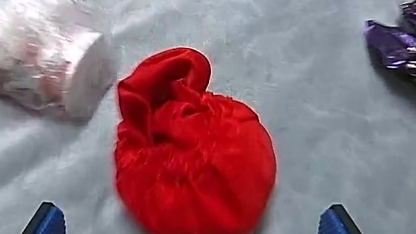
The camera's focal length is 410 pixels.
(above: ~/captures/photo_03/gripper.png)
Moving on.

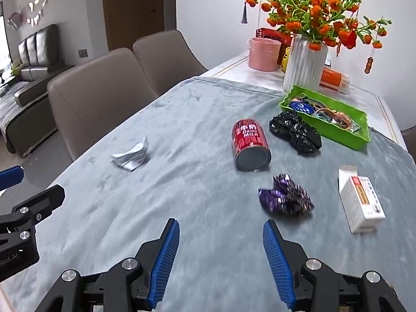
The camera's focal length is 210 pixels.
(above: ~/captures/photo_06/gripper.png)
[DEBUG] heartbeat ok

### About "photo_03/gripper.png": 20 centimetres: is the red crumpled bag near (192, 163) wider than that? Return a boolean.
false

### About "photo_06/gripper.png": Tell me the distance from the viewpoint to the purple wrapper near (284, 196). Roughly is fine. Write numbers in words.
thirty centimetres

